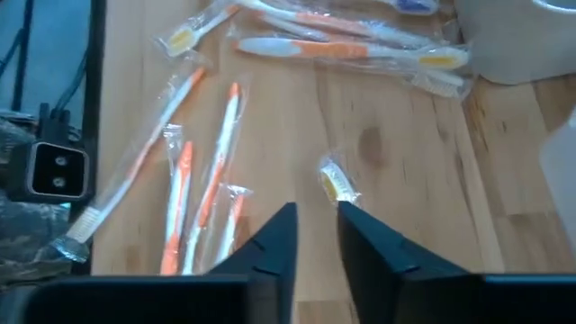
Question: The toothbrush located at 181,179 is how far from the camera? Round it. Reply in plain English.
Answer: The toothbrush located at 181,179 has a depth from the camera of 9 inches.

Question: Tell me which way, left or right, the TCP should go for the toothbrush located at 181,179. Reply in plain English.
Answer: In this image, the toothbrush located at 181,179 sits on the gripper's left.

